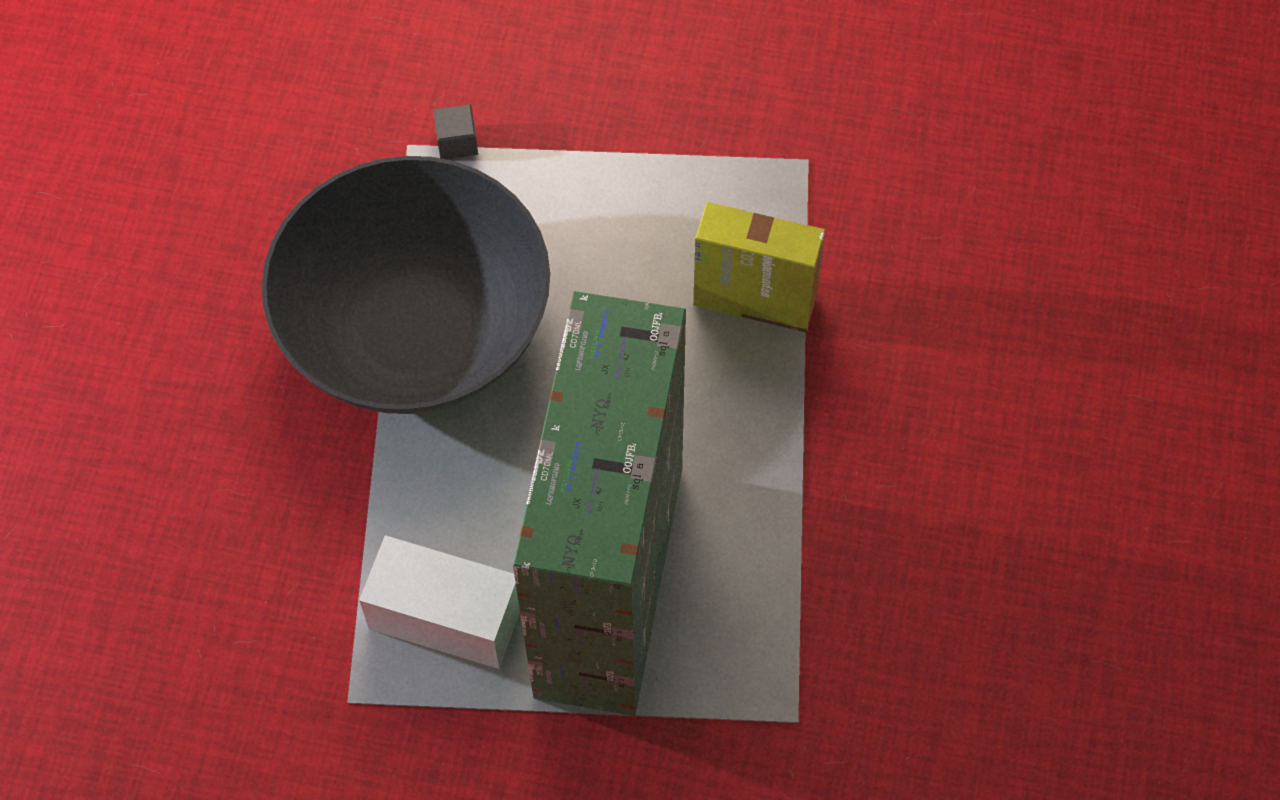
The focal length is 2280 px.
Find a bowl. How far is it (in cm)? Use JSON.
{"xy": [406, 284], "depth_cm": 146.5}
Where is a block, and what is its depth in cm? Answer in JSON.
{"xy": [441, 601], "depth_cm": 132.3}
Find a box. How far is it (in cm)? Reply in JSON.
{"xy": [602, 502], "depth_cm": 117.0}
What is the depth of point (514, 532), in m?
1.395
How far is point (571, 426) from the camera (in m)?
1.189
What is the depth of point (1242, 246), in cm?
148.0
